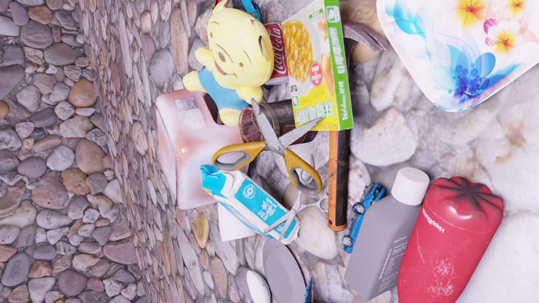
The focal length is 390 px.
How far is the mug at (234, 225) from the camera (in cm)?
90.8
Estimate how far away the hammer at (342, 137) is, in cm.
55.5
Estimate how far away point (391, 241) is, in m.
0.462
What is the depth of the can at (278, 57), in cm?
65.7
